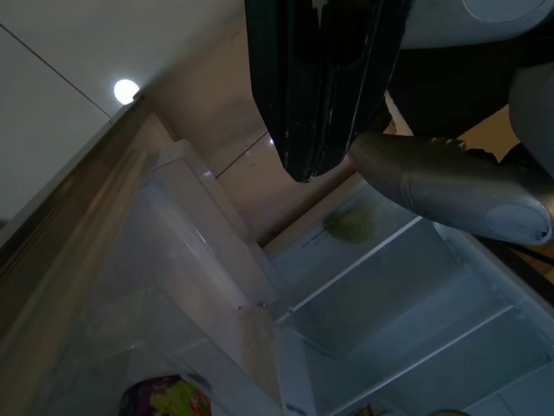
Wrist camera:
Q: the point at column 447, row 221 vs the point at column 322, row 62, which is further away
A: The point at column 447, row 221
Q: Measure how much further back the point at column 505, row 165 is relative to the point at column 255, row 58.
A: ~251 mm
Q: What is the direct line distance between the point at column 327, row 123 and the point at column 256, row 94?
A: ~18 mm
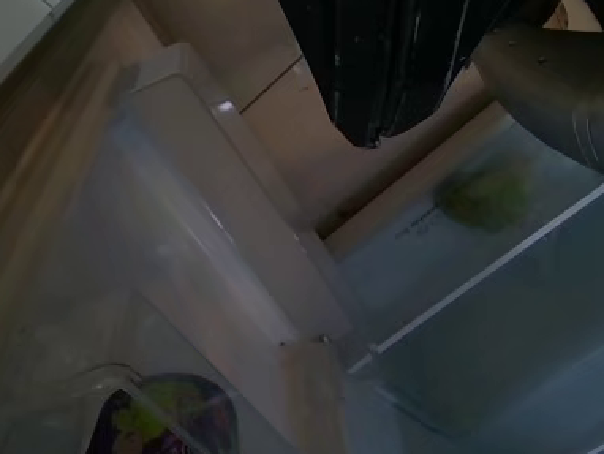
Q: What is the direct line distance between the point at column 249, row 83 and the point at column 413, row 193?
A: ~255 mm
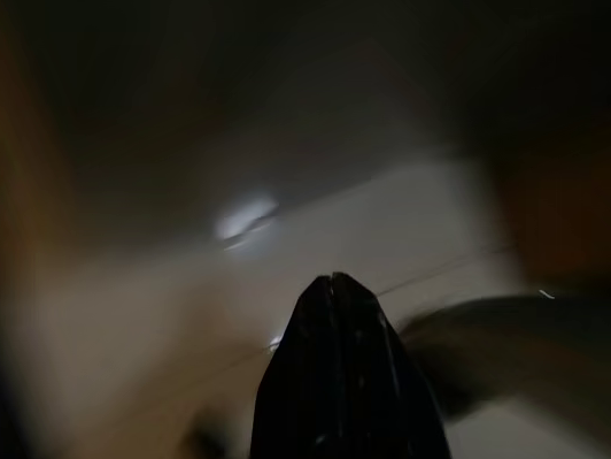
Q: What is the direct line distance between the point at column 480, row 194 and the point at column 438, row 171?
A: ~101 mm
